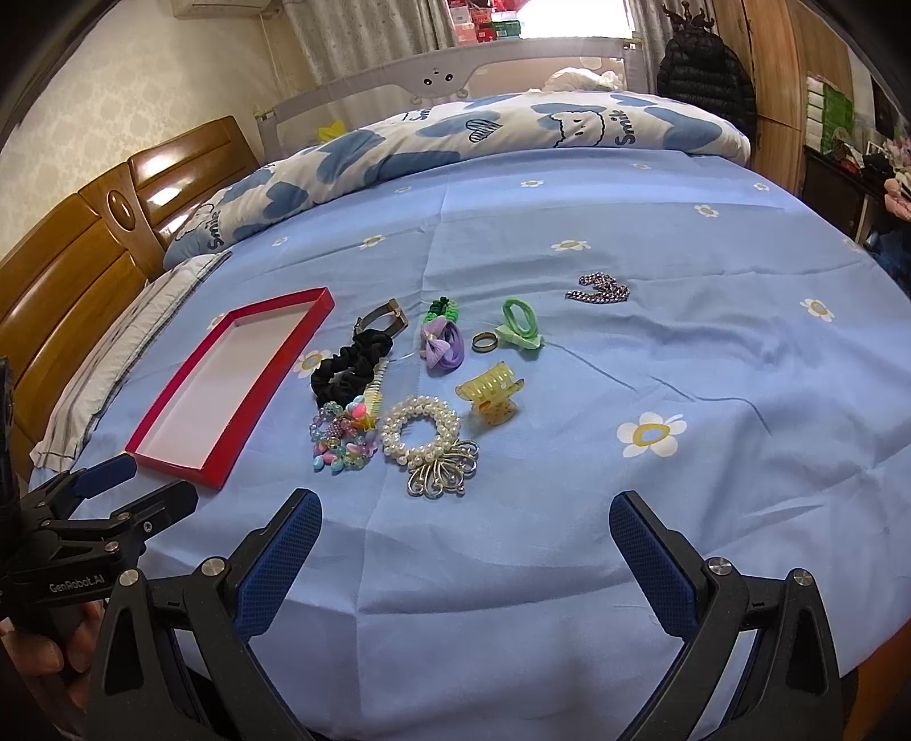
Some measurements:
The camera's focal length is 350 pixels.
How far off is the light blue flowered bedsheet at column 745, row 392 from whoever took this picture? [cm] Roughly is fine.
20
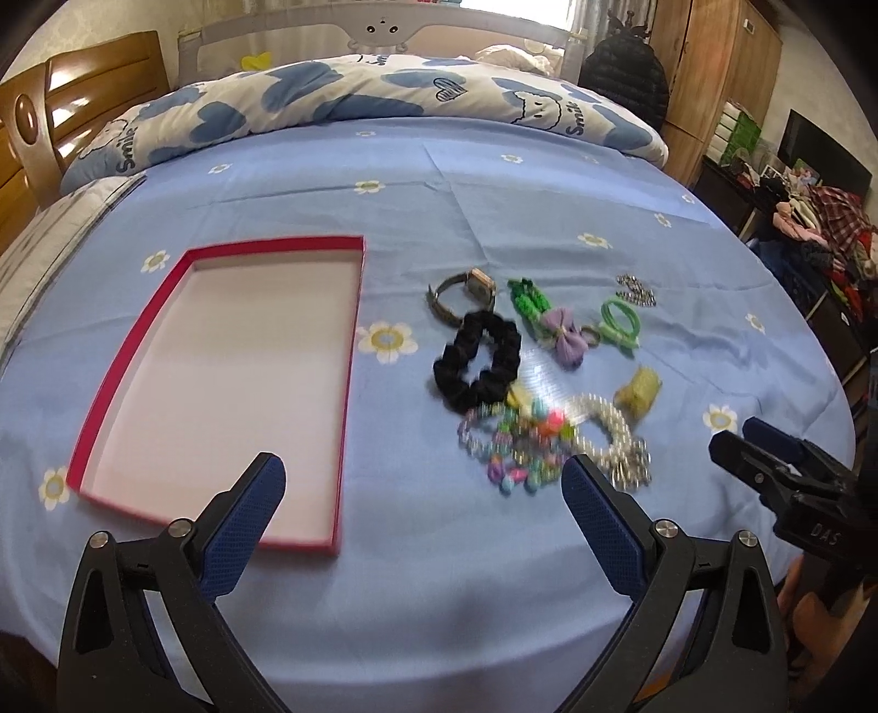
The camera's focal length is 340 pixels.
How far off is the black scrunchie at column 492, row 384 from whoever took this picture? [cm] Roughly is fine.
23
